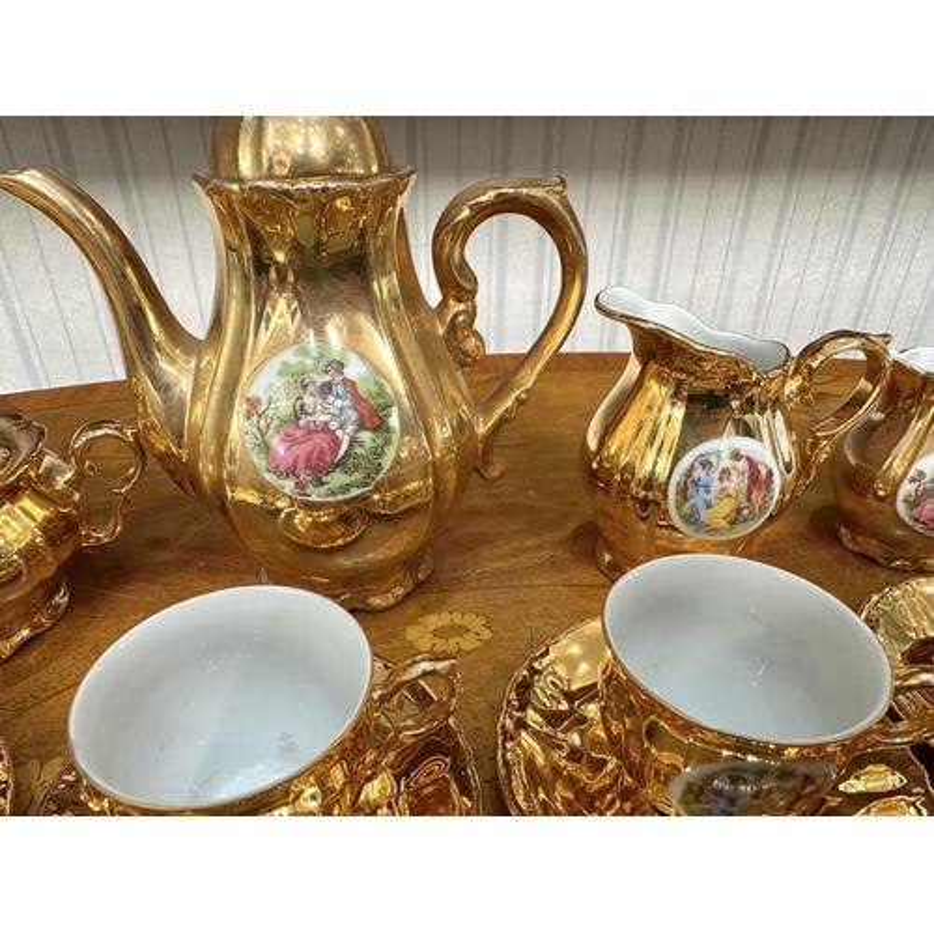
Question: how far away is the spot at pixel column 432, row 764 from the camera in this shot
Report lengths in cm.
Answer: approx. 34.7 cm

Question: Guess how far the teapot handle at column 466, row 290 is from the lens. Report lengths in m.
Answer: approx. 0.394 m

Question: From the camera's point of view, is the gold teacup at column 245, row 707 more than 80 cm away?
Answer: nope

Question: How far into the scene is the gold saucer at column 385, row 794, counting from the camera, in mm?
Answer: approx. 341 mm

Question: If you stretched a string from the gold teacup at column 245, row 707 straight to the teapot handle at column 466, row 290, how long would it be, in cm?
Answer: approx. 14.3 cm

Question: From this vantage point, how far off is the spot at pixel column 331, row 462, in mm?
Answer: approx. 364 mm

